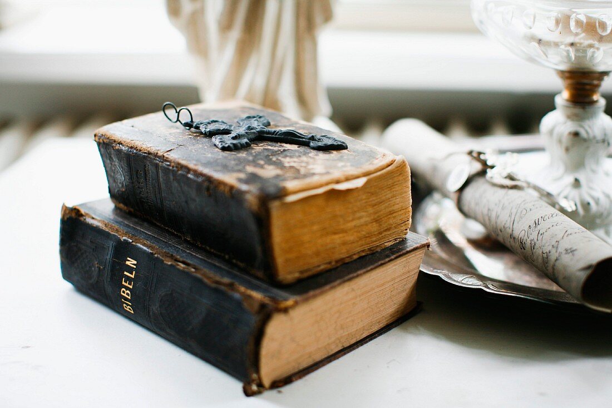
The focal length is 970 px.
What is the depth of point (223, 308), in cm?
48.4
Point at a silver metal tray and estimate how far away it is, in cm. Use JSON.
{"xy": [478, 256], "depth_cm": 59.7}
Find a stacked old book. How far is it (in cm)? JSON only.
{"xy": [246, 244], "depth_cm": 48.9}
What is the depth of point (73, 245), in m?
0.568
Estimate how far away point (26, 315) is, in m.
0.553
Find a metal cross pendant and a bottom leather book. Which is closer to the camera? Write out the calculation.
Metal cross pendant: pixel (250, 132), depth ≈ 54.4 cm
Bottom leather book: pixel (234, 298), depth ≈ 47.8 cm
Compare the depths: 47.8 < 54.4
Answer: bottom leather book
